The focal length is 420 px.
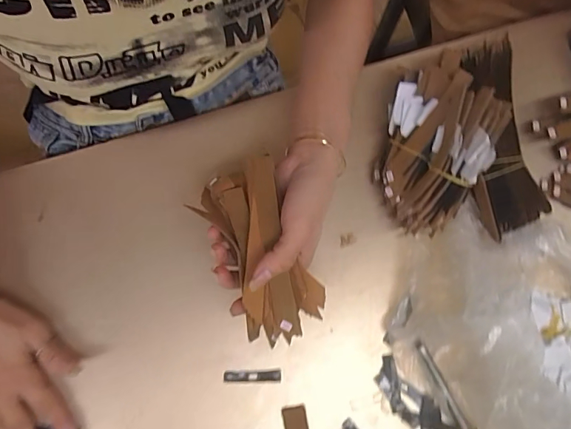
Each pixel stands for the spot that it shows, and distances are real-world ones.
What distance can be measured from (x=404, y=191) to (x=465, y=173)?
0.185ft

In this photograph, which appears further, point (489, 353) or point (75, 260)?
point (75, 260)

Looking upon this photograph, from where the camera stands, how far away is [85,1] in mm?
240

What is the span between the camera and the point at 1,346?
0.367 meters

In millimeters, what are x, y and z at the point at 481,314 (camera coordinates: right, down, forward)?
(160, 82, 345)

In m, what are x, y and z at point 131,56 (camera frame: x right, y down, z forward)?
(-0.106, -0.109, 0.290)

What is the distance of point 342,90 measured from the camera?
0.367m

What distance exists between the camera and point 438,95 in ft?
1.299

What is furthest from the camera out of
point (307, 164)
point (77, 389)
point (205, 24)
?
point (77, 389)

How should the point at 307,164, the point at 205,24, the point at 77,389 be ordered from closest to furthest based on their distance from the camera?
the point at 205,24, the point at 307,164, the point at 77,389

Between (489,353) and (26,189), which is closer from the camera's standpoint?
(489,353)

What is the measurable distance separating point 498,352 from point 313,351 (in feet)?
0.524

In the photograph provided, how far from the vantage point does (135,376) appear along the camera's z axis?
1.282 ft

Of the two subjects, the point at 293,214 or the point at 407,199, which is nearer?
the point at 293,214

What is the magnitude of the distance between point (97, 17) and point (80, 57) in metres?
0.035

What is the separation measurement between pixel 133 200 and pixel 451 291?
32.3 cm

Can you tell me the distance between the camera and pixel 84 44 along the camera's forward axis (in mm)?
266

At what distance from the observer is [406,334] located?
0.398 meters

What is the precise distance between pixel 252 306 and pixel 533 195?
0.287 metres

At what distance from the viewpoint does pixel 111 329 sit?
0.398 m

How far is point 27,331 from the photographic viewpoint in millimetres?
374

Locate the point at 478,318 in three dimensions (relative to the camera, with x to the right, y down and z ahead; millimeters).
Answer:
(157, 85, 344)

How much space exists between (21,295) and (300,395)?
0.279m
